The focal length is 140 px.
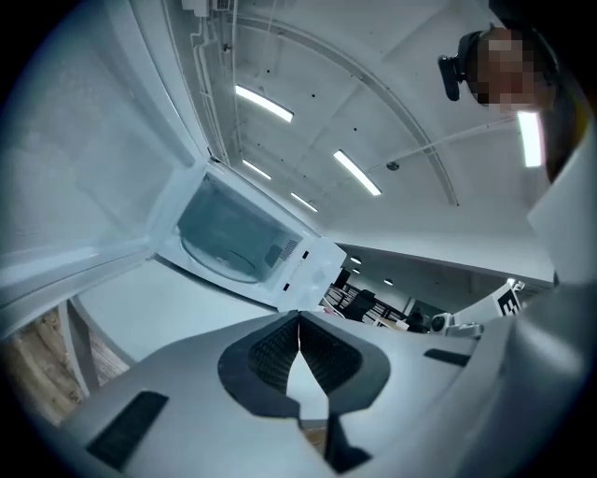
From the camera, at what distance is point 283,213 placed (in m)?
0.335

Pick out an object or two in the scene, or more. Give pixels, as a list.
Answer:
- plate [228,249]

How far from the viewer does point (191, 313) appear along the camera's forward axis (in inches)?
7.36

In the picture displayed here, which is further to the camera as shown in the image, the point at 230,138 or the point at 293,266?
the point at 230,138

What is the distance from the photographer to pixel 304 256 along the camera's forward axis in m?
0.383

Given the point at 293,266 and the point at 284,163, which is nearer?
the point at 293,266

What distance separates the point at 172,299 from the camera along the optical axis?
0.180 metres

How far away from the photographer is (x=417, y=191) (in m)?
2.430

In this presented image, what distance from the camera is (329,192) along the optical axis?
449.4cm

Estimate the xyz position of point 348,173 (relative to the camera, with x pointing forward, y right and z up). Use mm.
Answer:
(3349, 1323, 1764)

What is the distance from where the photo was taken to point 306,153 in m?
3.499

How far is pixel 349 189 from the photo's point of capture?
376.9cm

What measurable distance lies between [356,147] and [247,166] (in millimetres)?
4280

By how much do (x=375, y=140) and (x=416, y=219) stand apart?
6.093ft

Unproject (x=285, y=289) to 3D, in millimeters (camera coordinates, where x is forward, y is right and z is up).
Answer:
(374, -32, -136)

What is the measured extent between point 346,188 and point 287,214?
3985mm

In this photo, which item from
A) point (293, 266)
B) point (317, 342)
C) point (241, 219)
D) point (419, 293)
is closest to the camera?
point (317, 342)

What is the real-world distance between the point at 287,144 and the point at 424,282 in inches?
223.42
